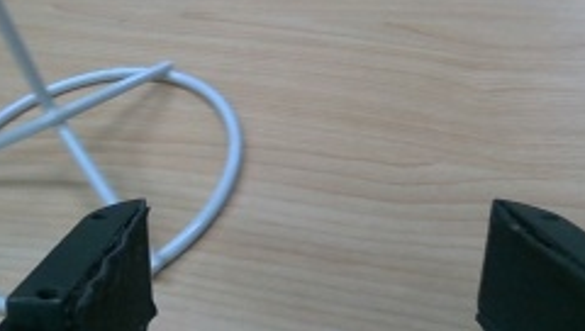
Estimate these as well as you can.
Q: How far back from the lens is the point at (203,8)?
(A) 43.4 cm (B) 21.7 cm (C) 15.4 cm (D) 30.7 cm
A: D
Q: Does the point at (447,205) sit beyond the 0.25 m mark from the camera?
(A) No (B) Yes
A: A
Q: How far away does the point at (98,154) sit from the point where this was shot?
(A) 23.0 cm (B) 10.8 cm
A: A
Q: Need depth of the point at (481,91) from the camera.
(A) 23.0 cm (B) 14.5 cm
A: A
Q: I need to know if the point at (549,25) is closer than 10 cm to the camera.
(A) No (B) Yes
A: A
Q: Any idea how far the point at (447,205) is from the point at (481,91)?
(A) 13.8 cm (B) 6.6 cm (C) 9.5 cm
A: B
